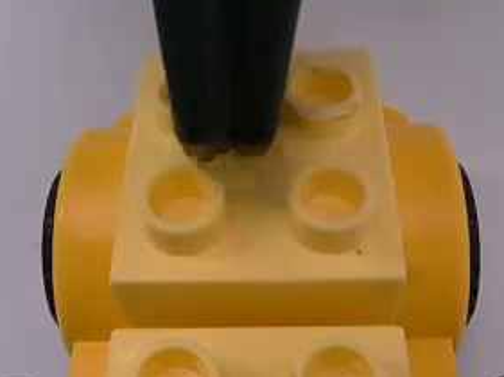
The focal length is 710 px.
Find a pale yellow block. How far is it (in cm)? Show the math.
Pixel: (284, 237)
Edges: (122, 193), (393, 186)
Size in the image = √((393 − 122)² + (193 − 186)²) = 271 px
True size ≈ 3.2 cm
Distance from the camera = focal length × true size ÷ size in the image = 710 × 3.2 ÷ 271 = 8.4 cm
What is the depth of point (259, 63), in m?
0.07
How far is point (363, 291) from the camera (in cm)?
8.0
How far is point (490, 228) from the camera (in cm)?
12.7
